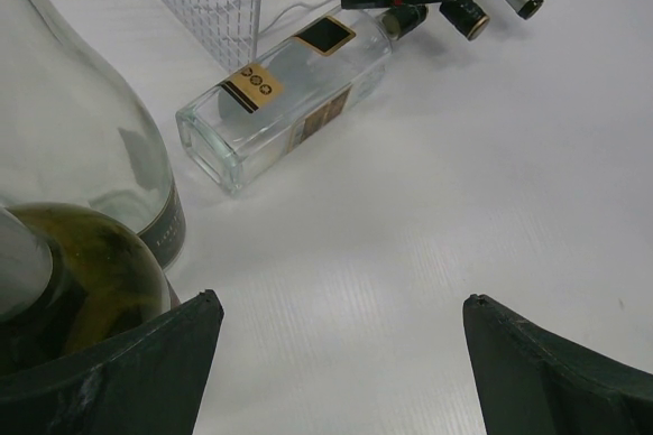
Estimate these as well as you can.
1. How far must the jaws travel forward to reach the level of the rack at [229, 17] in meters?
0.290 metres.
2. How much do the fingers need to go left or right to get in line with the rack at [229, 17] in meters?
Left 0.101 metres.
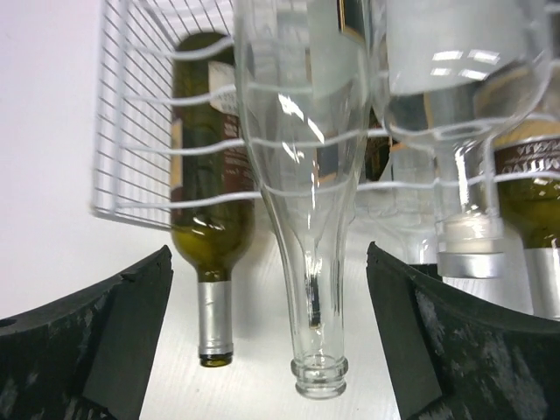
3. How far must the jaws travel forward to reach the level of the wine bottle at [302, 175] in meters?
0.055 metres.
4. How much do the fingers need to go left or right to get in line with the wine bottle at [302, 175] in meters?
Right 0.017 metres.
